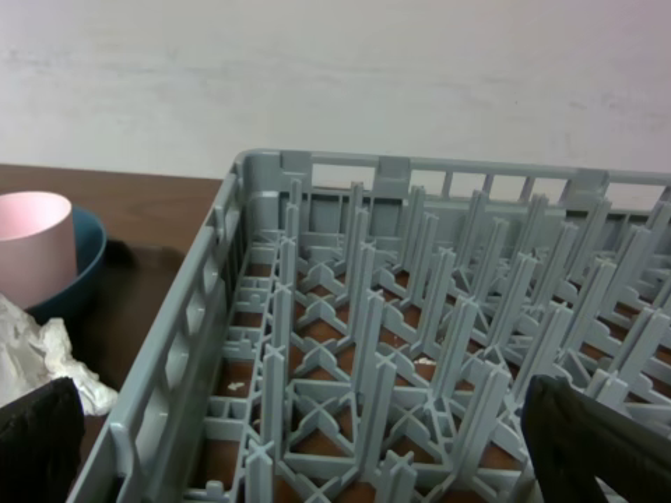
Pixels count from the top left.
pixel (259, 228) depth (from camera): 444 mm
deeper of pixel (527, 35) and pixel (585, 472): pixel (527, 35)
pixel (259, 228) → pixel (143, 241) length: 129 mm
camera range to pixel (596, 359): 360 mm
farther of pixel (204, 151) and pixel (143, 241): pixel (204, 151)
